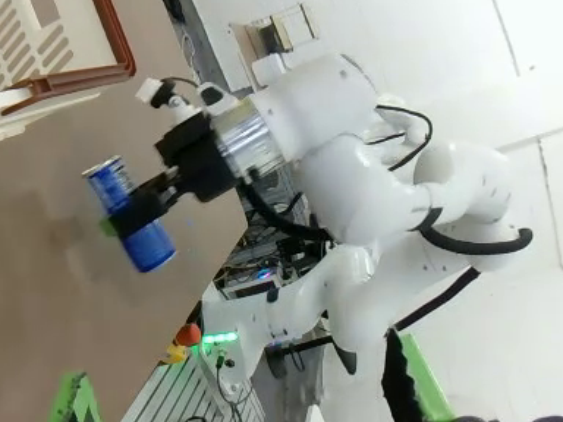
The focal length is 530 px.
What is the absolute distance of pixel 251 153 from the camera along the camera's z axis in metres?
0.548

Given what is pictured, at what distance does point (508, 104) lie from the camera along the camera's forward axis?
13.598ft

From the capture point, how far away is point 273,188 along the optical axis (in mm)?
2942

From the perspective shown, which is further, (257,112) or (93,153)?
(93,153)

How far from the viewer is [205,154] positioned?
543 millimetres

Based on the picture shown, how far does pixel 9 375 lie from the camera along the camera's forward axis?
42.6 cm

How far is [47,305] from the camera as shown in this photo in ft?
1.680

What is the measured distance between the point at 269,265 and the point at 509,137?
8.121 ft

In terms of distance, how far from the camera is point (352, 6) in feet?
13.457

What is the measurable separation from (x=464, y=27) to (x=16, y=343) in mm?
4272

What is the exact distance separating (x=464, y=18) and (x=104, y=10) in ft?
13.715

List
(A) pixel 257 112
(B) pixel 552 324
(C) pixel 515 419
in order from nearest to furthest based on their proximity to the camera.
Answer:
1. (A) pixel 257 112
2. (C) pixel 515 419
3. (B) pixel 552 324

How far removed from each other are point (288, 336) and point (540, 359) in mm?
3262

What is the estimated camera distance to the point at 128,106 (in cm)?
83.8

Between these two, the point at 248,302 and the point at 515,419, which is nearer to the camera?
the point at 248,302

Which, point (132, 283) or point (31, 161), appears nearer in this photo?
point (31, 161)

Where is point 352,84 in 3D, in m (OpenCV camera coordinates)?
(0.079, -0.137, 0.563)

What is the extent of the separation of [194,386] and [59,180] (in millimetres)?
603

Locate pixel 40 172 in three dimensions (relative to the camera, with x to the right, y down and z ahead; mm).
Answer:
(-276, -47, 567)

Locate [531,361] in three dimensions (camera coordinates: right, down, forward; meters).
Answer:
(1.928, 1.102, 3.625)

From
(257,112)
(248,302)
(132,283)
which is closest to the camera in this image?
(257,112)

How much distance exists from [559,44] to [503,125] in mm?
862

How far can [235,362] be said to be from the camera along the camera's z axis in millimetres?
1134
